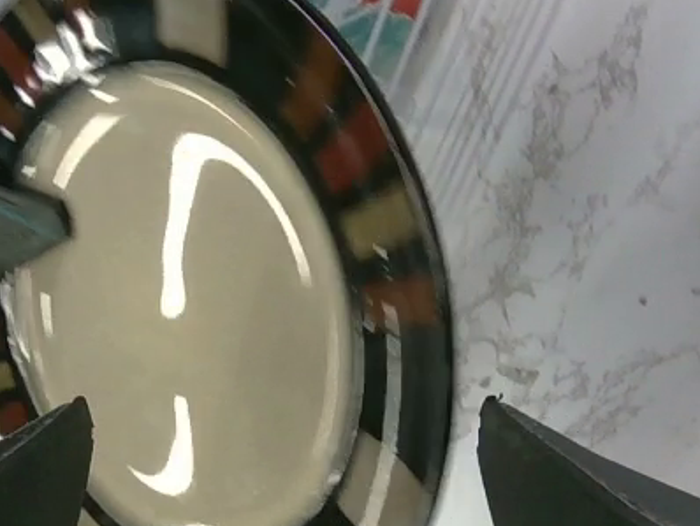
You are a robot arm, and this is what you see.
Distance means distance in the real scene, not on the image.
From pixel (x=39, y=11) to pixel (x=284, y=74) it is 9.5 centimeters.
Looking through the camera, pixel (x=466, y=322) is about 38.7 centimeters away.
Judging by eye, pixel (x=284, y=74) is 16.2 centimeters from the camera.
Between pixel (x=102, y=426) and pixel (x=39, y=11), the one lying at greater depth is pixel (x=102, y=426).
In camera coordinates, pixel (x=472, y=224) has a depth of 40.5 centimeters.
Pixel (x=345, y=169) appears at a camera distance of 15.6 centimeters.
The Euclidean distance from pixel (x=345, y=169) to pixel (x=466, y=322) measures 24.6 centimeters.
